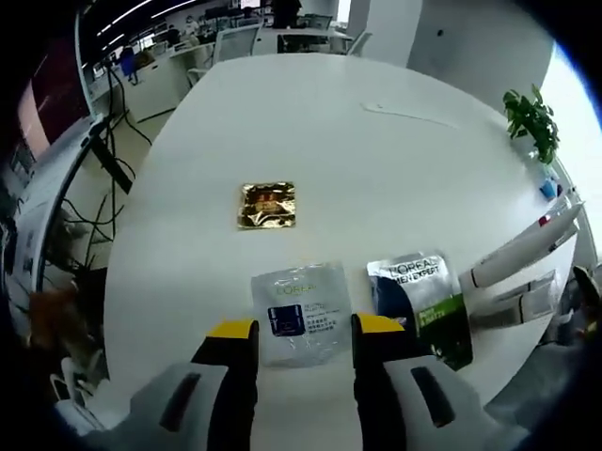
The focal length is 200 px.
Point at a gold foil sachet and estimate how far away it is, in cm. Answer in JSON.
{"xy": [266, 202], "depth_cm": 22.4}
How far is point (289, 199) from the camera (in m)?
0.227
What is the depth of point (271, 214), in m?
0.217
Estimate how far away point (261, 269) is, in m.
0.187
